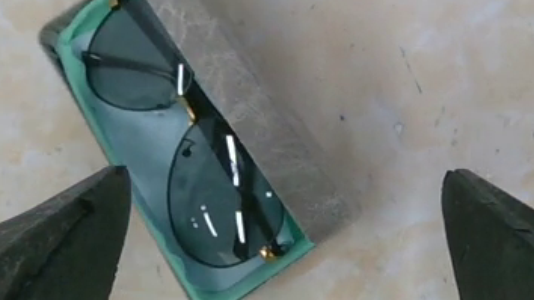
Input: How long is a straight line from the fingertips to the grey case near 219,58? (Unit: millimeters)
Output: 66 millimeters
